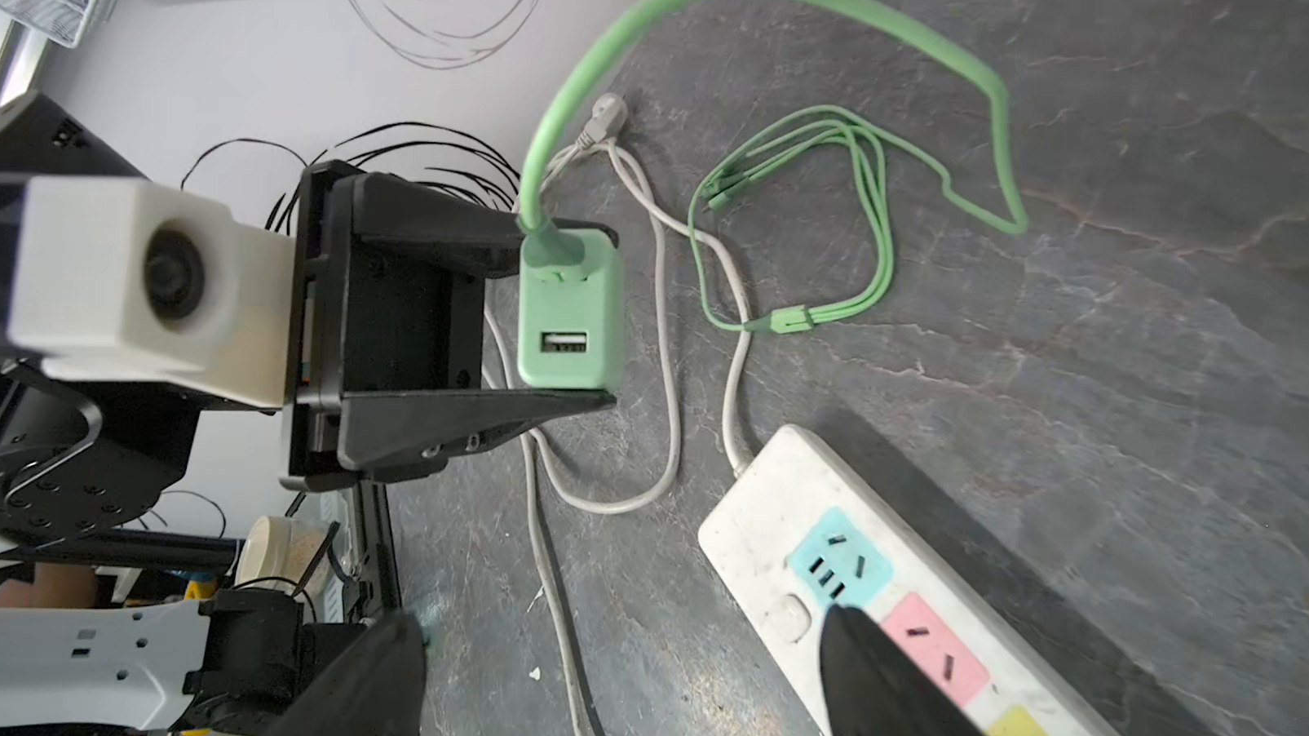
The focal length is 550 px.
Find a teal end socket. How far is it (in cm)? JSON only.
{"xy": [573, 299], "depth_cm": 14.4}
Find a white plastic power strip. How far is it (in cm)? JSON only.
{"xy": [807, 544], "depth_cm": 24.9}
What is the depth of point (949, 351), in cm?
26.3
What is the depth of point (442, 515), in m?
0.51
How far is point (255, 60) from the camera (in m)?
0.49
